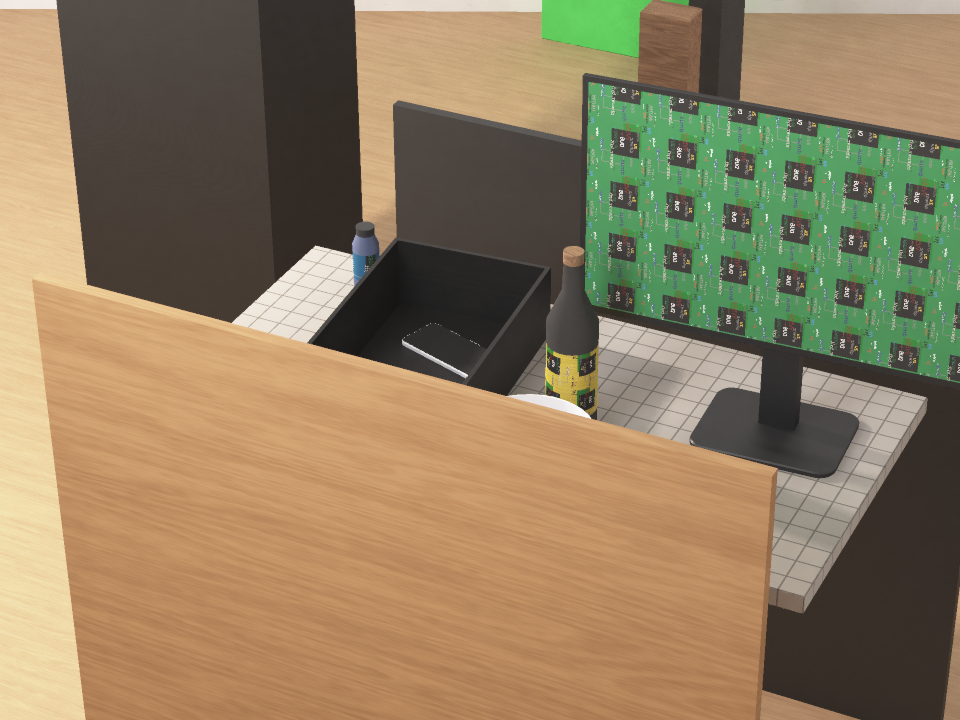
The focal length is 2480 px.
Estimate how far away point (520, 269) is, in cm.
383.7
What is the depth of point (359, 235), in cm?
395.8
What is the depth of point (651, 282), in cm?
359.1
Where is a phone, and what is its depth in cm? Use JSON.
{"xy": [445, 348], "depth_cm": 383.0}
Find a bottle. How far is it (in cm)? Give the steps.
Location: (364, 249)
Edges: (364, 221), (366, 271)
Span in pixels = √((366 − 364)² + (271 − 221)²) = 50 px
True span ≈ 8.1 cm
Depth = focal length × true span / span in pixels = 2480 × 8.1 / 50 = 401.8 cm
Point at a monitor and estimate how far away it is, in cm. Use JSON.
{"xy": [773, 250], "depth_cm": 348.1}
